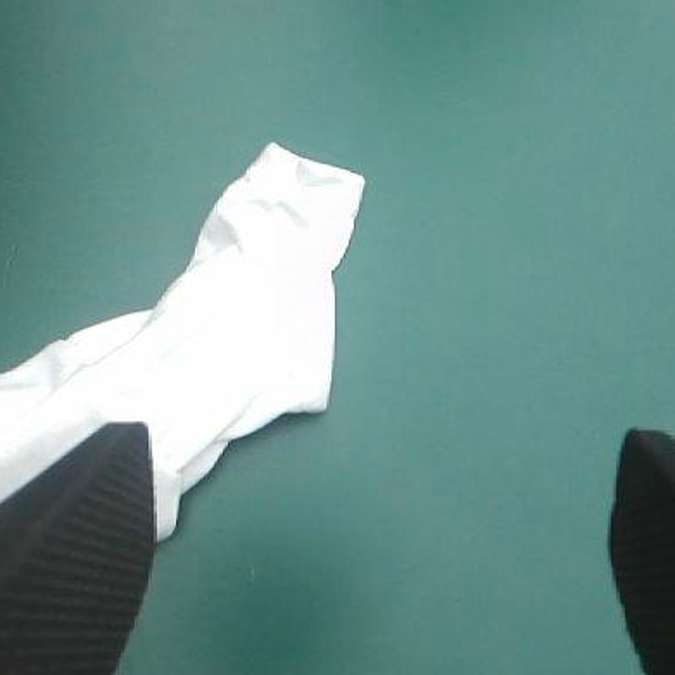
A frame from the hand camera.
1. What lateral offset separates the white cloth @ (x=230, y=354) from the gripper's fingertips?
Approximately 63 mm to the left.
2. How far does the white cloth @ (x=230, y=354) lie from the point of view of this shot?
Roughly 352 mm from the viewpoint.
